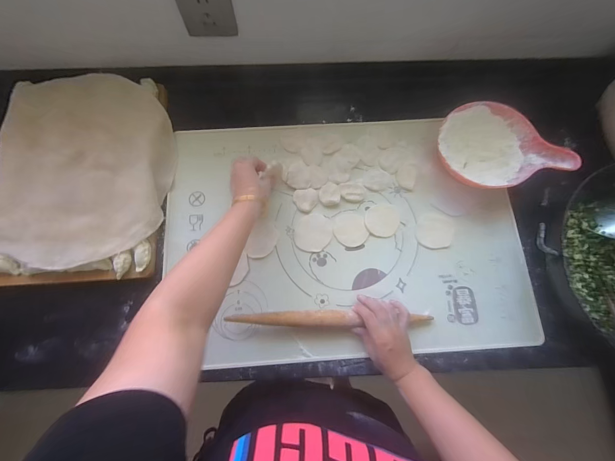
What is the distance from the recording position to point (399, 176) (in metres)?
0.543

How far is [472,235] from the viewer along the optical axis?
51.7cm

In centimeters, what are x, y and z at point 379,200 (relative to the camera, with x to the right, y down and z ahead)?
(13.7, -5.7, 53.7)

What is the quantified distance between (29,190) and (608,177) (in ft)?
3.411

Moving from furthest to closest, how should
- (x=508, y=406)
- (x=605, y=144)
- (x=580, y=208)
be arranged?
(x=508, y=406), (x=605, y=144), (x=580, y=208)

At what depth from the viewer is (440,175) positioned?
537mm

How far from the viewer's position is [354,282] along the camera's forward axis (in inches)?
19.69

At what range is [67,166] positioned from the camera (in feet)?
1.708

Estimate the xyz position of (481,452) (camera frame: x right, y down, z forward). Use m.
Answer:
(0.202, 0.258, 0.327)

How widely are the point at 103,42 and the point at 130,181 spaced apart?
324mm

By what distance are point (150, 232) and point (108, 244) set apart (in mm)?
68

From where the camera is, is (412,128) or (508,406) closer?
(412,128)

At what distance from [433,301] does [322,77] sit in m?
0.668

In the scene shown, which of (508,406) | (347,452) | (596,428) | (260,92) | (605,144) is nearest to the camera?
(347,452)

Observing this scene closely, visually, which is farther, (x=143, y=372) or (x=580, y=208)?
(x=580, y=208)

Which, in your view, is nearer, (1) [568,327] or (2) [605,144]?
(1) [568,327]

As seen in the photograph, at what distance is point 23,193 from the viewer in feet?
1.672

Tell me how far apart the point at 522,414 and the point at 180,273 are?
5.003 feet

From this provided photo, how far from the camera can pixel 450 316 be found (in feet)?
1.591

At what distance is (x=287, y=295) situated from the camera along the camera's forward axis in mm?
493

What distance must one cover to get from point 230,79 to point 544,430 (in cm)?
169.5

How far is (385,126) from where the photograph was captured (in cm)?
58.0

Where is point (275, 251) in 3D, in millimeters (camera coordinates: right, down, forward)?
(-59, 39, 511)
